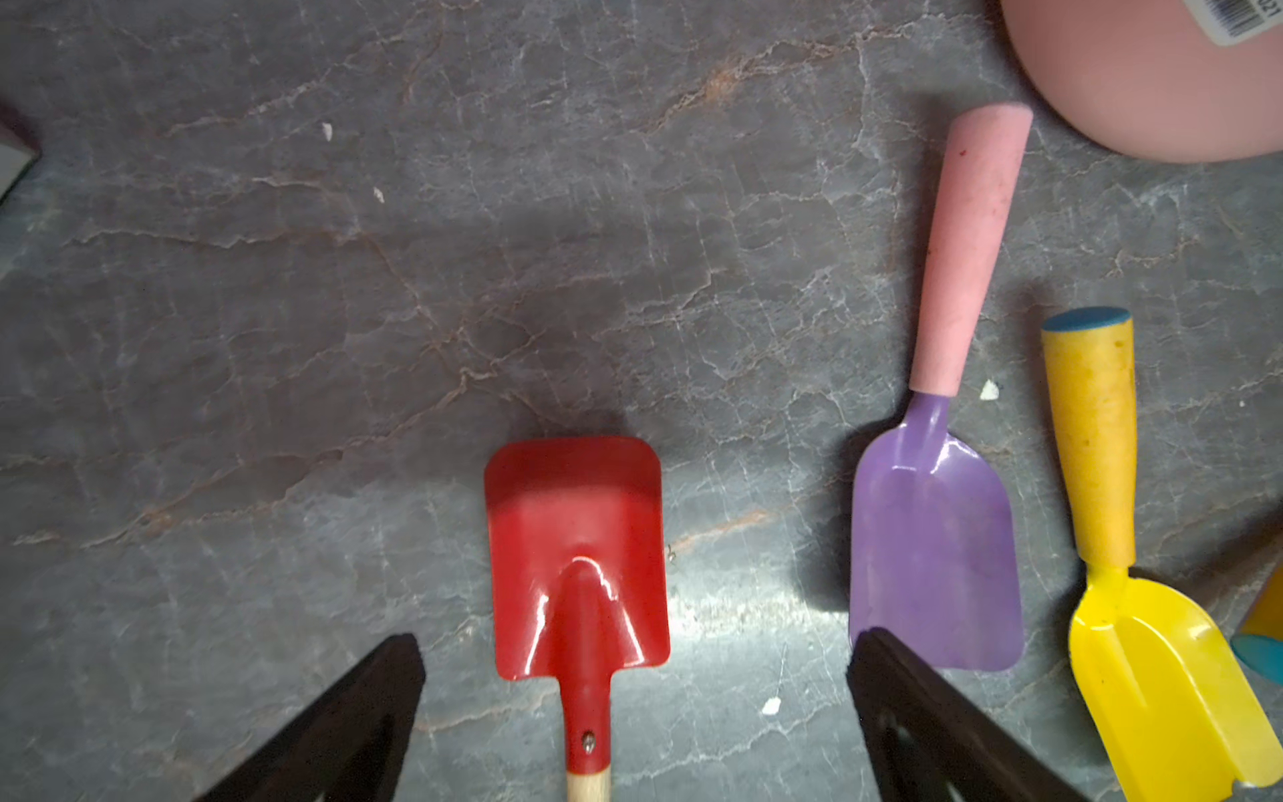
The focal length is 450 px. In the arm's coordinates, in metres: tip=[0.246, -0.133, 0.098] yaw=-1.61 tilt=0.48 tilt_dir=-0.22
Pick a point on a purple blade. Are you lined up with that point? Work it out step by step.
Purple blade: at (933, 532)
Going straight down, the gripper lands at: (617, 538)
Error right in the image ≈ 0.131 m
Error up in the image ≈ -0.003 m
Image right, in the arm's axes = (cos(yaw), sin(yaw)) = (cos(-1.61), sin(-1.61)) = (-0.039, -0.999)
Image up, in the arm's axes = (-sin(yaw), cos(yaw)) = (0.999, -0.039)
Move = error right × image right + error up × image up = 0.131 × (-0.039, -0.999) + (-0.003) × (0.999, -0.039) = (-0.008, -0.131) m
Target = tip + move = (0.246, -0.133) + (-0.008, -0.131) = (0.238, -0.264) m
Length of the move = √((-0.008)² + (-0.131)²) = 0.131 m
Lined up (within 0.02 m)? 0.131 ≥ 0.02, so no
